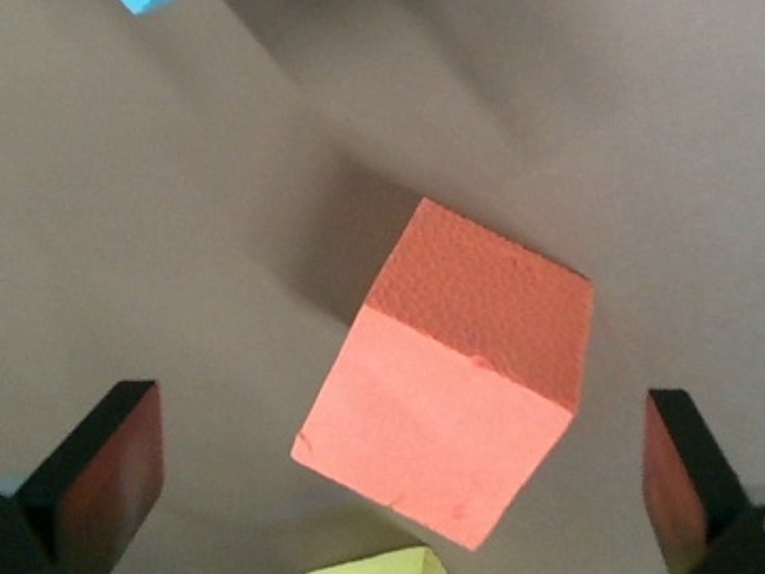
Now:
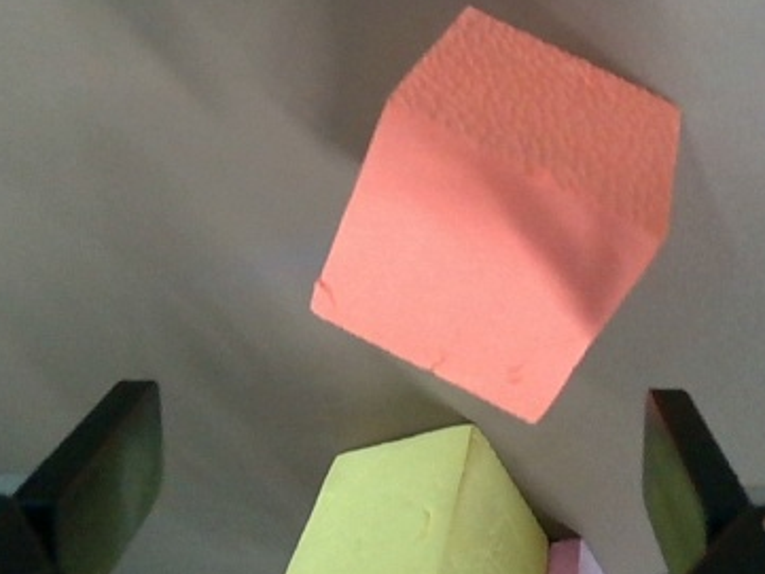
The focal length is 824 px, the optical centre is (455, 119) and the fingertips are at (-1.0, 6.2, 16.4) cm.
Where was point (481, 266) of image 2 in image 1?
[434, 426]
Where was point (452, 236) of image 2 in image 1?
[412, 404]
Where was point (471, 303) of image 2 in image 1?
[427, 458]
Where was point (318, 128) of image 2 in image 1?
[301, 289]
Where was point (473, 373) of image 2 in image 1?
[425, 510]
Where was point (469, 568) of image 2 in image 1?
out of view
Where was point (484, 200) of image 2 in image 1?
[438, 376]
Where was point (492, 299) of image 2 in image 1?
[444, 454]
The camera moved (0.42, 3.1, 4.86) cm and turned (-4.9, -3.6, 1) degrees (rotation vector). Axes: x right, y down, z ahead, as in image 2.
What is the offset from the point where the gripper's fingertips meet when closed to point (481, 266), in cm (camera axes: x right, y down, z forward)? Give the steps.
Match in image 1: (434, 426)
Lens distortion: small
Corrected for the turn = (434, 426) rotated by (4.9, 3.6, -1) degrees = (490, 348)
Disparity in y = 348 − 266 = 82 px
Pixels from centre = 348 − 119 = 229 px
Depth = (focal length × move down − pixels from centre × move ahead) / disparity = (824 × 3.1 − 229 × 4.86) / 82 = (2554.4 − 1112.94) / 82 = 1441.46 / 82 = 17.6 cm
Right of the camera = (x − centre x) × depth / focal length = (481 − 455) × 17.6 / 824 = 0.6 cm
Down from the camera = (y − centre y) × depth / focal length = (266 − 119) × 17.6 / 824 = 3.1 cm
Offset = (right, down, depth) − fingertips = (0.6, 3.1, 17.6) − (-1.0, 6.2, 16.4) = (1.6, -3.1, 1.2) cm
Between the fingers? no
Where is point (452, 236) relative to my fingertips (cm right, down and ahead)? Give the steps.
Match in image 1: (412, 404)
Lens distortion: small
Corrected for the turn = (412, 404) rotated by (4.9, 3.6, -1) degrees = (469, 327)
Disparity in y = 327 − 236 = 91 px
Pixels from centre = 327 − 119 = 208 px
Depth = (focal length × move down − pixels from centre × move ahead) / disparity = (824 × 3.1 − 208 × 4.86) / 91 = (2554.4 − 1010.88) / 91 = 1543.52 / 91 = 17.0 cm
Right of the camera = (x − centre x) × depth / focal length = (452 − 455) × 17.0 / 824 = -0.1 cm
Down from the camera = (y − centre y) × depth / focal length = (236 − 119) × 17.0 / 824 = 2.4 cm
Offset = (right, down, depth) − fingertips = (-0.1, 2.4, 17.0) − (-1.0, 6.2, 16.4) = (0.9, -3.8, 0.6) cm
Between the fingers? no
